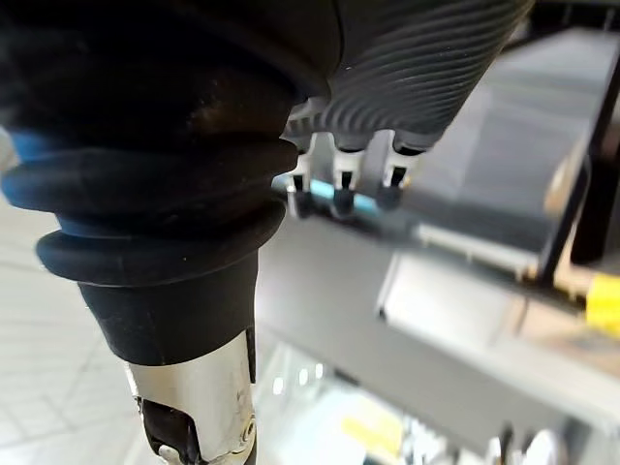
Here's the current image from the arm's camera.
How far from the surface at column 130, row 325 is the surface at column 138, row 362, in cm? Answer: Straight-line distance, the surface at column 138, row 362 to the surface at column 130, row 325: 1.4 centimetres.
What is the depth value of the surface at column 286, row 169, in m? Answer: The surface at column 286, row 169 has a depth from the camera of 0.073 metres.
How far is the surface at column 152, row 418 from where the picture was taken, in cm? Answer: The range from the camera to the surface at column 152, row 418 is 9.0 centimetres.
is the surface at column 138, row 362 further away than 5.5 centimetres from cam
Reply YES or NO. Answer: YES.
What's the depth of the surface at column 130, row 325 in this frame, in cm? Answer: The z-distance from the camera to the surface at column 130, row 325 is 7.4 centimetres.
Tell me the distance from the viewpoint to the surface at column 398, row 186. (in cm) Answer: The surface at column 398, row 186 sits 17.3 centimetres from the camera.
